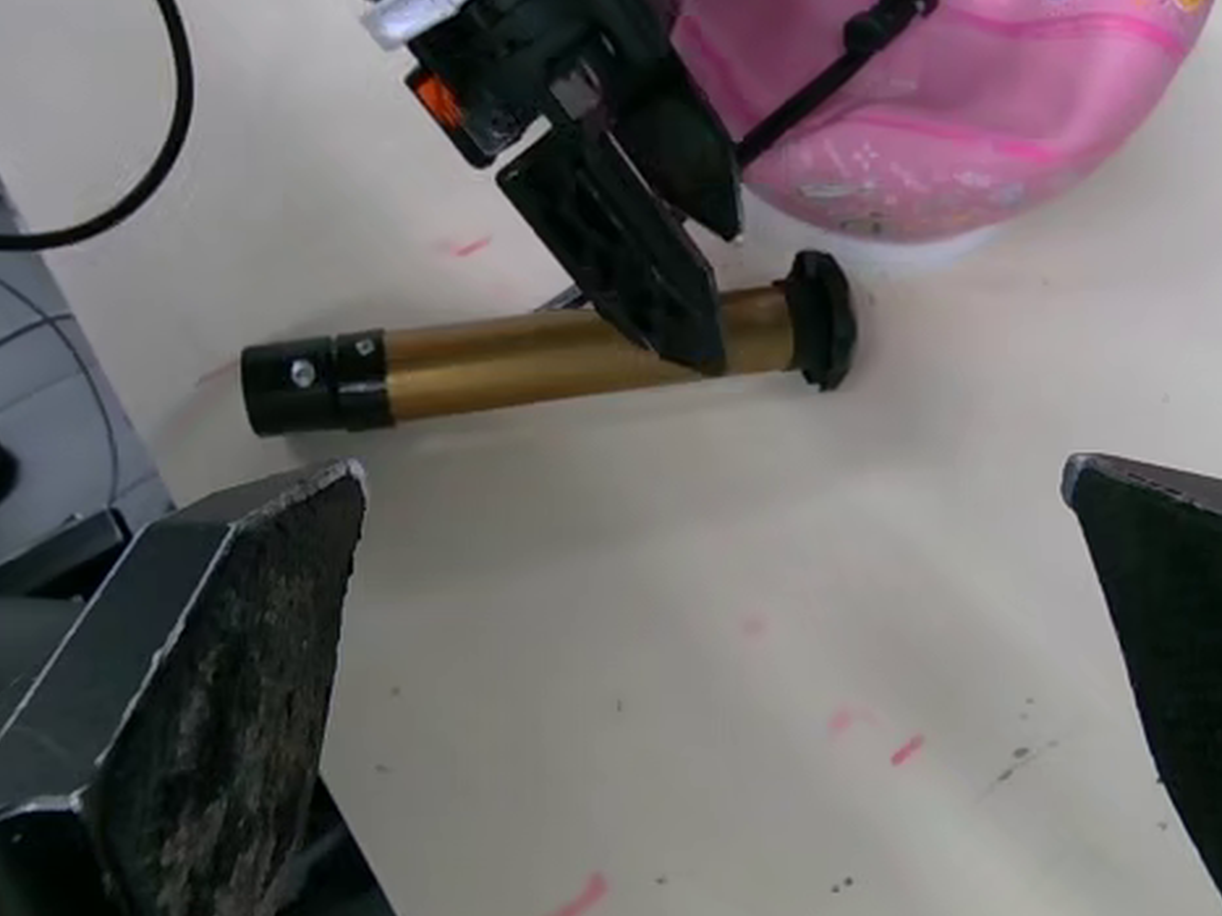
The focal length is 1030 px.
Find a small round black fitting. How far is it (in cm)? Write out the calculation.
Location: (817, 289)
Opposite edges: (807, 251), (833, 387)
Apparent span = sqrt((833 - 807)^2 + (387 - 251)^2) = 138 px
Real span ≈ 4.3 cm
Depth = focal length * real span / apparent span = 1030 * 4.3 / 138 = 32.1 cm
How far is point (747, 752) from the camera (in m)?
0.271
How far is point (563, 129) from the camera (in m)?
0.226
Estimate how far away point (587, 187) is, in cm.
23.0
